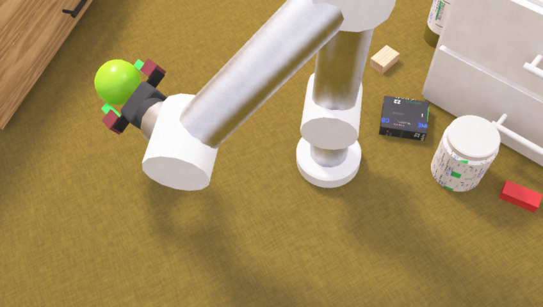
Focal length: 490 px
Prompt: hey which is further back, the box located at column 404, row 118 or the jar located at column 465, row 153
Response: box

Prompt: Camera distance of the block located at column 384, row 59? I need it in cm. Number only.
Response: 101.8

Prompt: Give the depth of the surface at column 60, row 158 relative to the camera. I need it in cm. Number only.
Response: 96.4

